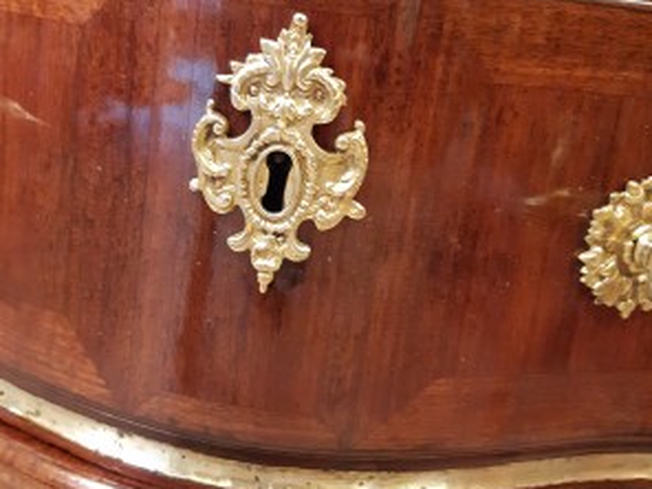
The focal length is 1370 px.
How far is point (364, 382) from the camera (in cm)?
54.7
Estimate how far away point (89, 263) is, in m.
0.556
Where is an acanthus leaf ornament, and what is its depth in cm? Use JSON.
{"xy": [280, 153], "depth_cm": 51.2}
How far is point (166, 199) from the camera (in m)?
0.533
